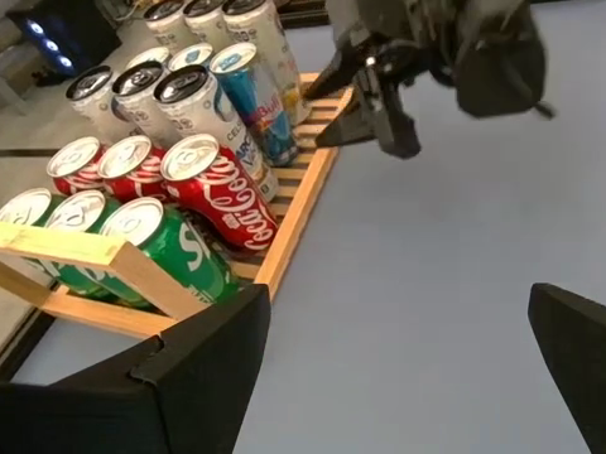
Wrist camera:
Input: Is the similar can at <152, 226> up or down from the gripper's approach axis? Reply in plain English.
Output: In the gripper's own frame, pointing straight at the similar can at <152, 226> requires the gripper to move down.
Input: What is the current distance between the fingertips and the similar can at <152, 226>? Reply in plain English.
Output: Distance from the claw tips to the similar can at <152, 226> is estimated at 244mm.
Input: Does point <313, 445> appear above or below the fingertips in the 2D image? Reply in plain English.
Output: In the 2D image, point <313, 445> is below the fingertips.
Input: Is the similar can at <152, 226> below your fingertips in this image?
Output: No.
